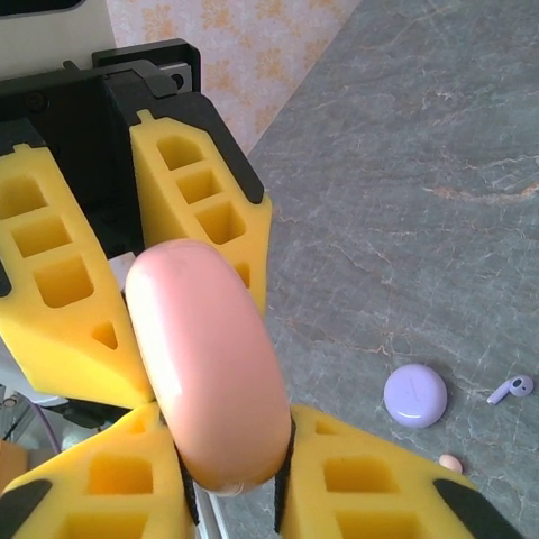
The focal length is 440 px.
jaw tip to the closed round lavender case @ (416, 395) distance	287mm
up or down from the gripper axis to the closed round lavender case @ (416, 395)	down
